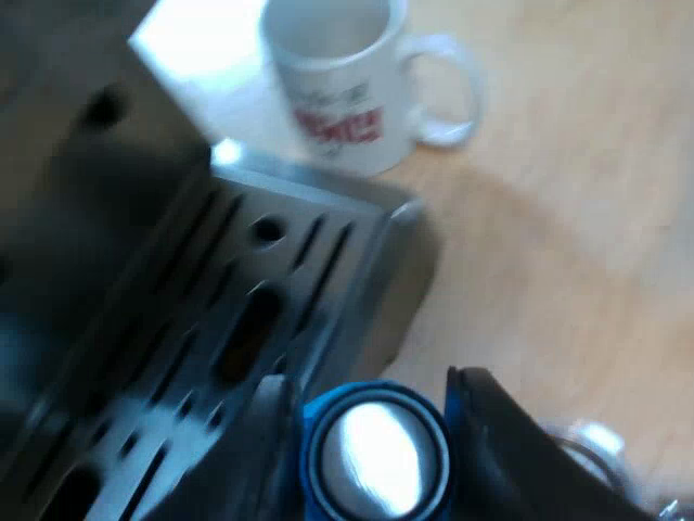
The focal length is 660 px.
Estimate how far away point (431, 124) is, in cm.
39.8
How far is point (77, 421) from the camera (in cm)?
29.7
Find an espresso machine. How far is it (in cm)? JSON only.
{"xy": [210, 299], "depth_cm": 31.8}
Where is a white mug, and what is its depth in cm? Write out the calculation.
Pixel: (355, 111)
Edges: (288, 98), (454, 40)
Size in pixels = √((454 − 288)² + (98 − 40)²) = 176 px
Real size ≈ 9.3 cm
Depth = focal length × real size ÷ size in pixels = 660 × 9.3 ÷ 176 = 34.9 cm
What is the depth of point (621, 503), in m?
0.074
